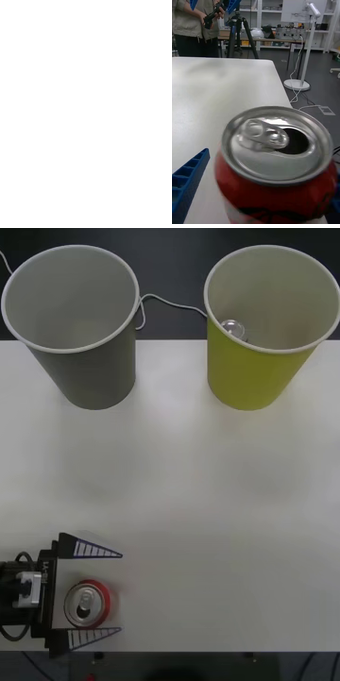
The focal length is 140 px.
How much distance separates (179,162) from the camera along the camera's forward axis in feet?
0.668

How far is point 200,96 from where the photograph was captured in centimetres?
39.4

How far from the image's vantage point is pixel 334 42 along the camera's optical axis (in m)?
4.873

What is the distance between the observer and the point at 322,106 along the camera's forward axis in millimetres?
1929

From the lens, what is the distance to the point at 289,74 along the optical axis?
3.058 meters

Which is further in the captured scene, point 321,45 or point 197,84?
point 321,45

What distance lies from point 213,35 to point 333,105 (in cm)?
176.3

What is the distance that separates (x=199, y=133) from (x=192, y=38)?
4.164 feet

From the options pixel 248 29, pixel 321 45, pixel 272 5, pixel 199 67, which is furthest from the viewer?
pixel 321 45

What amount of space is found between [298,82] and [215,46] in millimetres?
1651

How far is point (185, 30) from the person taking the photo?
3.807 feet

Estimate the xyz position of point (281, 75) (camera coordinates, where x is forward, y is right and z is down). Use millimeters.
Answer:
(2987, 563, -819)

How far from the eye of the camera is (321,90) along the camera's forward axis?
239.0 centimetres

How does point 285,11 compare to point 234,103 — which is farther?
point 285,11

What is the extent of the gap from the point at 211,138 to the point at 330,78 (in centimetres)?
324.0

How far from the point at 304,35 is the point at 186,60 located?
230.7 cm

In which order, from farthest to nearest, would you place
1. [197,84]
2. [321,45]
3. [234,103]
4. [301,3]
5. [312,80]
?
1. [321,45]
2. [312,80]
3. [301,3]
4. [197,84]
5. [234,103]

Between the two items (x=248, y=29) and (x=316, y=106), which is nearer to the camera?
(x=248, y=29)

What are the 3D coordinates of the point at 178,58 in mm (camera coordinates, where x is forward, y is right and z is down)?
(788, -445, -317)

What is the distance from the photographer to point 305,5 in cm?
189.4

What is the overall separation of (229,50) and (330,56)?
4.749m

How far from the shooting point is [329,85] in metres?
2.571

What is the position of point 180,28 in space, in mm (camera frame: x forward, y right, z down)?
(1147, -631, -710)
